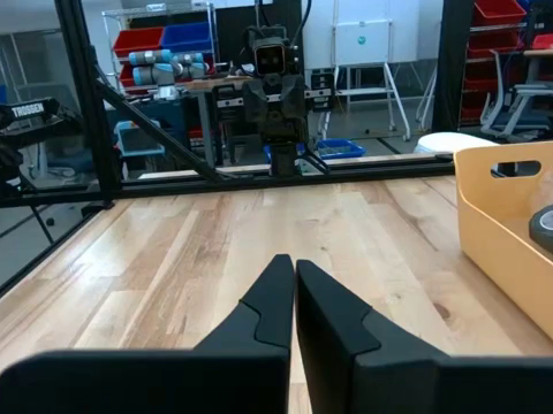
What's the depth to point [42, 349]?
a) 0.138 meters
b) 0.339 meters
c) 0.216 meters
b) 0.339 meters
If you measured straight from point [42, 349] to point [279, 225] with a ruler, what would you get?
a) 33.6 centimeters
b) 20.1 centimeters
a) 33.6 centimeters
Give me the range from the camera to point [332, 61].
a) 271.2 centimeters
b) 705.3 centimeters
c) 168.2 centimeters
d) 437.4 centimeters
d) 437.4 centimeters
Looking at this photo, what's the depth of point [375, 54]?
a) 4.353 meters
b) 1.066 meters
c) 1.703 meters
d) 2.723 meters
a) 4.353 meters
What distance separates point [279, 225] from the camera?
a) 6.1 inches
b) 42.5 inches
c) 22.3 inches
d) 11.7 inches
c) 22.3 inches
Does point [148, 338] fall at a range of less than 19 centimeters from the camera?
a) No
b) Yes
a) No
